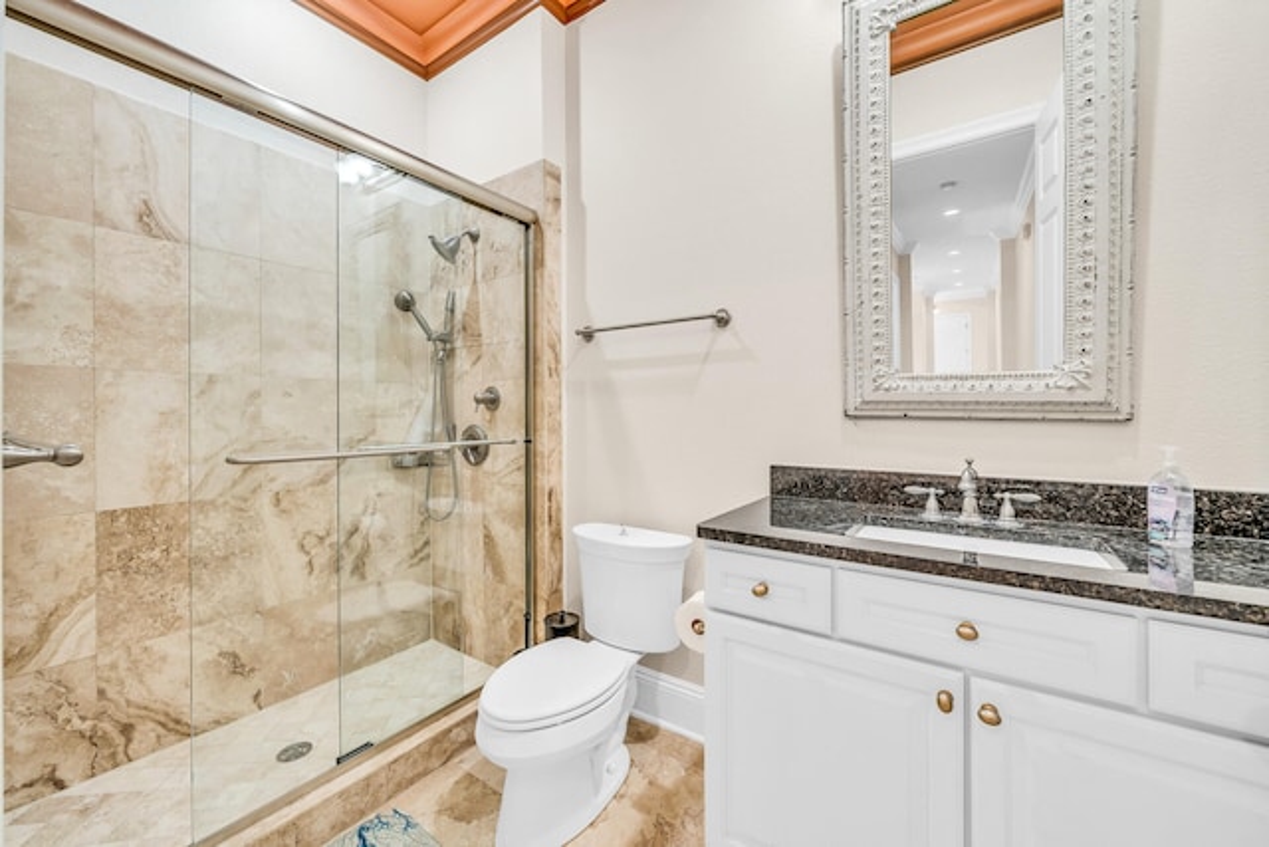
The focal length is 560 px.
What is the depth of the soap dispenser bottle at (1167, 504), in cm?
108.1
